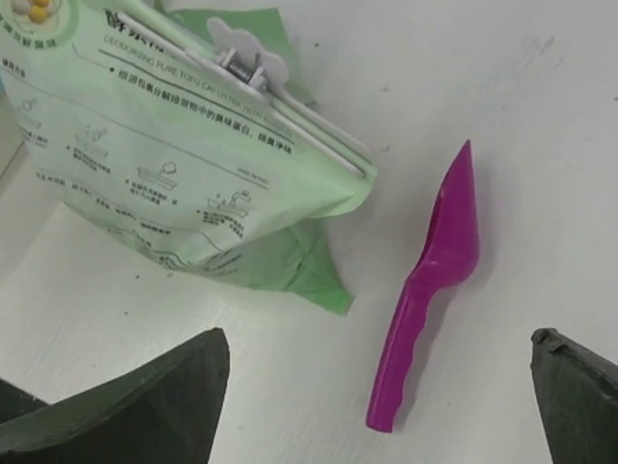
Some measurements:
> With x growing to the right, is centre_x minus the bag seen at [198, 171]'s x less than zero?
No
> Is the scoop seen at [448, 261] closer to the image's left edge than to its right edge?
No
